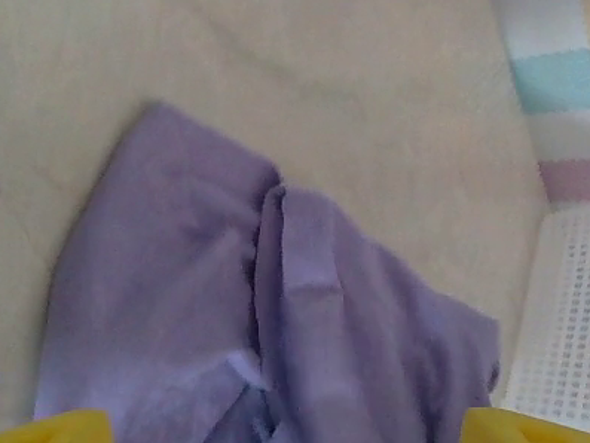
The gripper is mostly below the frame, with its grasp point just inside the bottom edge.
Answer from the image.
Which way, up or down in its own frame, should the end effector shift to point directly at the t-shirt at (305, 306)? Down.
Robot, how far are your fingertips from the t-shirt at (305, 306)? 186 millimeters.
